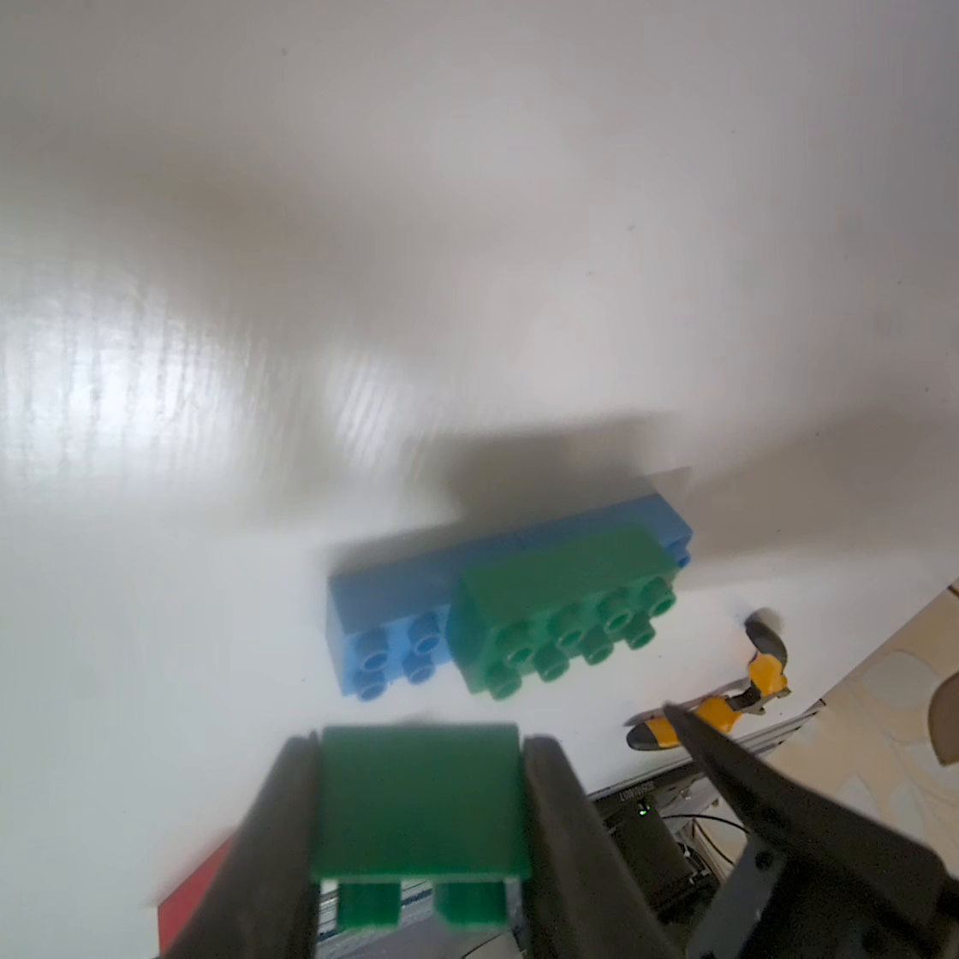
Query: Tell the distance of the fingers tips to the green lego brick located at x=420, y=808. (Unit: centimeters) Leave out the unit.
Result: 1.6
